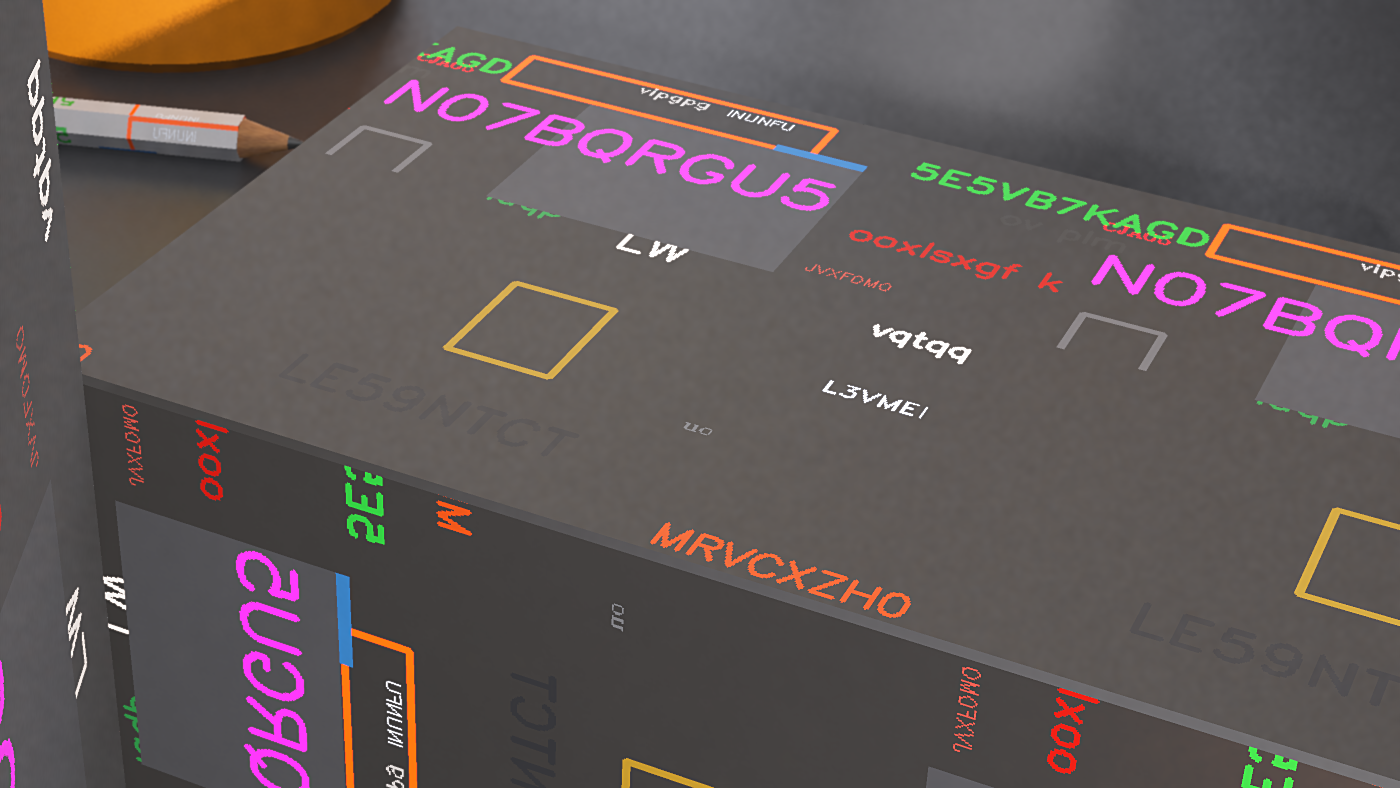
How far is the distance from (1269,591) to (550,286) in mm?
101

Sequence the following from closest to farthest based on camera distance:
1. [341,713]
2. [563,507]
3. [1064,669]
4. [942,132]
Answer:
1. [1064,669]
2. [563,507]
3. [341,713]
4. [942,132]

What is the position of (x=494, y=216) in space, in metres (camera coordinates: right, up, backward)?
(-0.027, 0.024, -0.348)

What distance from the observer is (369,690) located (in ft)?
1.036

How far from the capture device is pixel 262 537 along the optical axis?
0.311 m

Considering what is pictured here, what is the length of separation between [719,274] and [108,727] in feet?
0.318

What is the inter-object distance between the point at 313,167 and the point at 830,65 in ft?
0.805

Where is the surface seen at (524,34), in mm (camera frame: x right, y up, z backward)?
(-40, 81, -592)

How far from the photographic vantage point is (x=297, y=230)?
34.2 centimetres

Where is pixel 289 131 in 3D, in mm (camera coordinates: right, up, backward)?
(-86, 55, -547)

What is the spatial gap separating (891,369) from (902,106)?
0.257 m

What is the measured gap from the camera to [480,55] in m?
0.388

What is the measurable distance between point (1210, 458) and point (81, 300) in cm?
25.3

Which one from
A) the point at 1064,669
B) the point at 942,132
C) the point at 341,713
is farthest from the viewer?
the point at 942,132

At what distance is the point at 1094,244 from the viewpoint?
348 millimetres

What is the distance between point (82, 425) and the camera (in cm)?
31.0

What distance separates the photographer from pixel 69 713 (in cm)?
30.9

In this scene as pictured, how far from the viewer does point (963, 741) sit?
280 millimetres

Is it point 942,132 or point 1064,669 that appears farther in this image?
point 942,132

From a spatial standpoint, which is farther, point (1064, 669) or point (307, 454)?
point (307, 454)

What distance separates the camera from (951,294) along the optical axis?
0.335 meters

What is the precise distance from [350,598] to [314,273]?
0.047 meters
